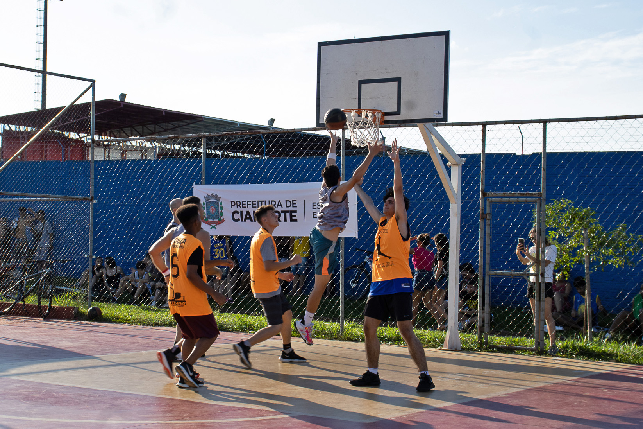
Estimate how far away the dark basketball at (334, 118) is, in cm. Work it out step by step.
Edge pixels: (324, 118), (346, 118)
Physical size: about 28.3 cm
Size in pixels = 346 - 324 = 22 px
Focal length: about 600 px
Depth = focal length * physical size / size in pixels = 600 * 28.3 / 22 = 771.8 cm
